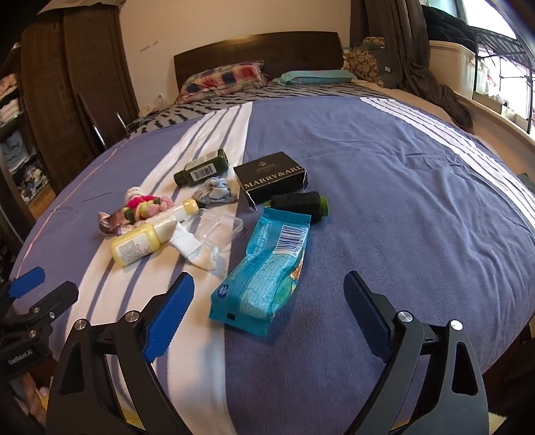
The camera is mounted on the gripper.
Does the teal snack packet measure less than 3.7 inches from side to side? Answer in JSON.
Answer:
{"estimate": true}
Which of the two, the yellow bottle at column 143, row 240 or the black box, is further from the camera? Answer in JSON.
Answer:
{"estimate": "black box"}
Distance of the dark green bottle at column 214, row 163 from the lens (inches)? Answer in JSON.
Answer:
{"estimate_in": 10.5}
